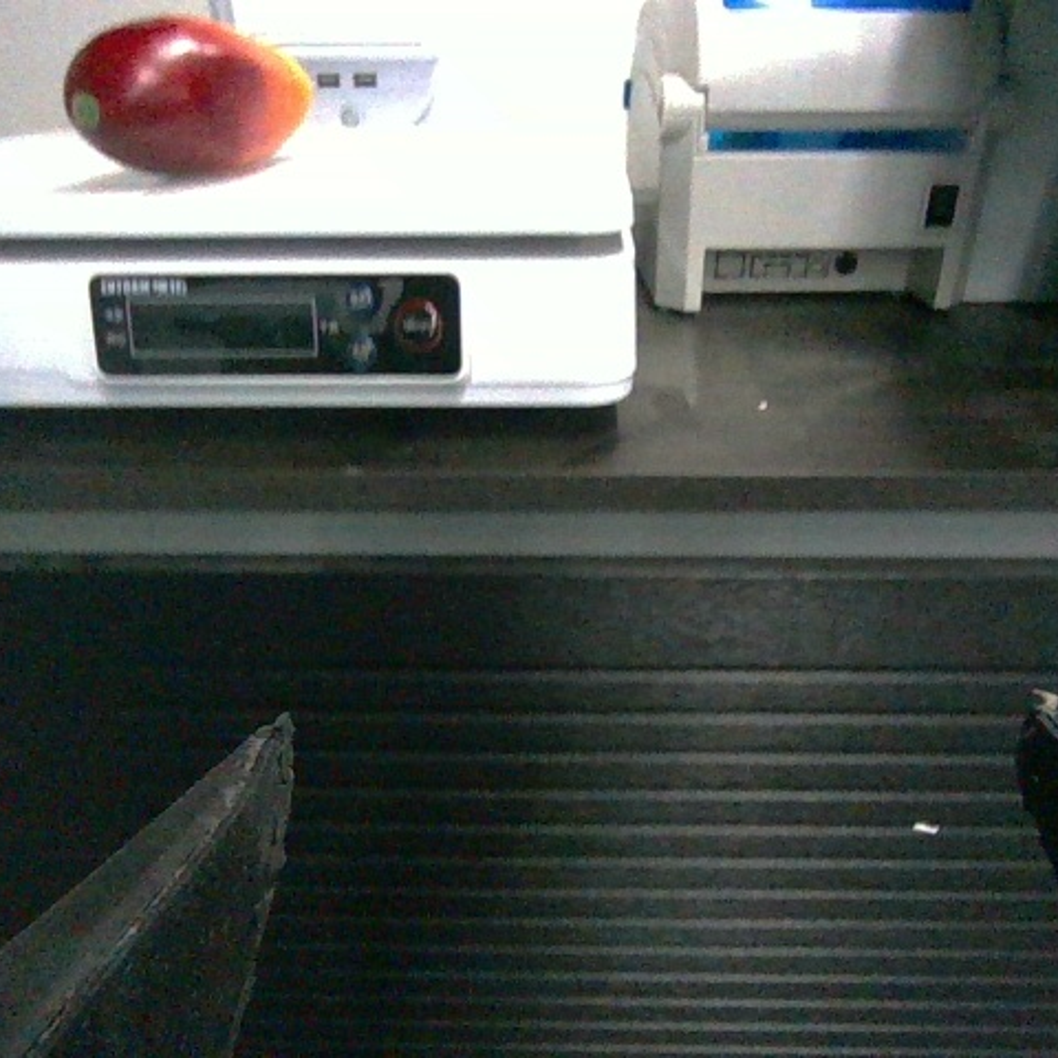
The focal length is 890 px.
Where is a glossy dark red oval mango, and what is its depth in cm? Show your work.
Position in the image: (188, 95)
Opposite edges: (72, 60), (294, 134)
Span in the image = sqrt((294 - 72)**2 + (134 - 60)**2) = 234 px
Actual span ~ 8.7 cm
Distance from the camera = focal length * actual span / span in the image = 890 * 8.7 / 234 = 33.1 cm
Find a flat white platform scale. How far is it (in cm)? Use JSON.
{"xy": [236, 289], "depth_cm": 30.8}
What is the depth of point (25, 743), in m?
0.373
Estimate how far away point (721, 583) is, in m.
0.341
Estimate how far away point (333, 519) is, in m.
0.329
